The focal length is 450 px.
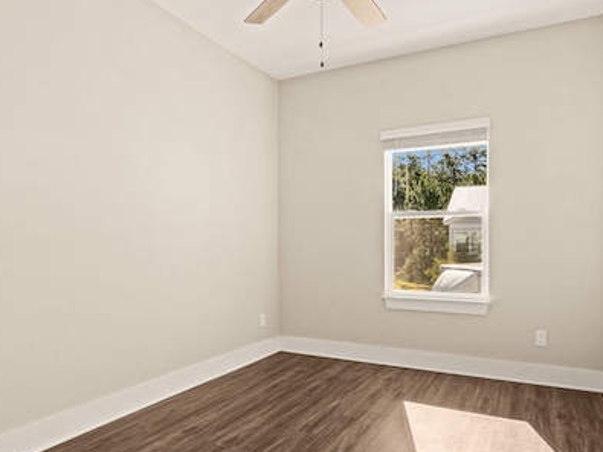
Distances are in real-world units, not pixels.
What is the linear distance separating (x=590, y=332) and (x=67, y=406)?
3.58 meters

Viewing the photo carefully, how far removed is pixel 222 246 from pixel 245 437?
1.73 metres

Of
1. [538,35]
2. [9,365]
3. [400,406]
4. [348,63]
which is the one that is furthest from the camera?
[348,63]

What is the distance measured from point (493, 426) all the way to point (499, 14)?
9.51 ft

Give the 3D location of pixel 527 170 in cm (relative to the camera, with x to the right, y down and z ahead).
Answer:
(180, -44, 351)

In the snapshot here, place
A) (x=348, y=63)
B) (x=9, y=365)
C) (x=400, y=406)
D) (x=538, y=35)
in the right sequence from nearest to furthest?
(x=9, y=365), (x=400, y=406), (x=538, y=35), (x=348, y=63)

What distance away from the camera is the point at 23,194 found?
245 centimetres

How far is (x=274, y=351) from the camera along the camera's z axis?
14.6ft

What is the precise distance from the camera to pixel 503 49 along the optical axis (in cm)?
364

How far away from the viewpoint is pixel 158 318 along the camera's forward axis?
3233 mm

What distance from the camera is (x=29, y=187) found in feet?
8.14

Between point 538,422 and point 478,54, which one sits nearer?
point 538,422

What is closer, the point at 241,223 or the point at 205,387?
the point at 205,387

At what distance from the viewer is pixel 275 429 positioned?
8.64ft

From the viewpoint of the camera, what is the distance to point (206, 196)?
374 cm

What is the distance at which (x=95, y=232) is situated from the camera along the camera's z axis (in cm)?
282

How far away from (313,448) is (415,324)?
183 centimetres

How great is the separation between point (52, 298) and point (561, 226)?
352 cm

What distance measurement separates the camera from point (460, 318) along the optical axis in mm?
3713

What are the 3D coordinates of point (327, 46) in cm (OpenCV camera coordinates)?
(23, -153, 391)

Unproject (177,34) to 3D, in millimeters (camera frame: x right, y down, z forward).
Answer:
(-921, -1432, 3484)

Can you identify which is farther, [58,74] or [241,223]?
[241,223]

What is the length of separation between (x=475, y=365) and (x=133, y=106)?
3284mm
